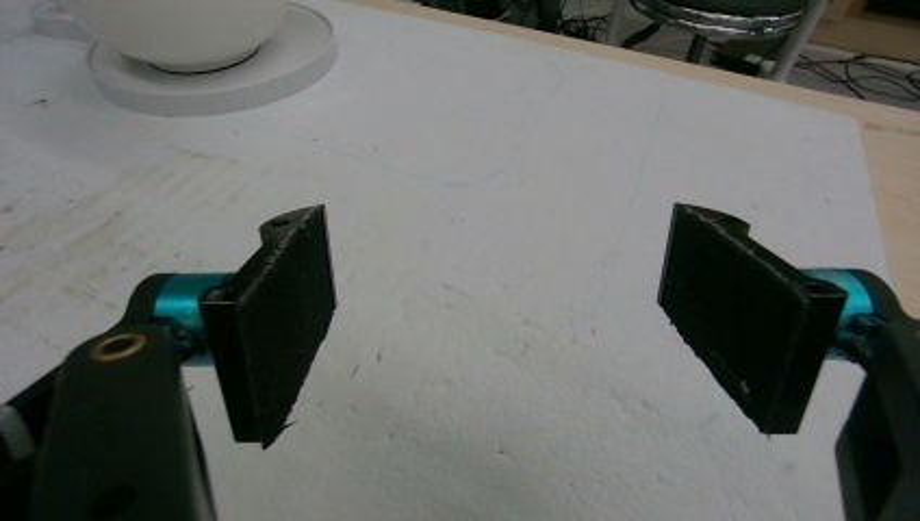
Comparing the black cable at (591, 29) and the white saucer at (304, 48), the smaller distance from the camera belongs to the white saucer.
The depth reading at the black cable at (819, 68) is 182.7 centimetres.
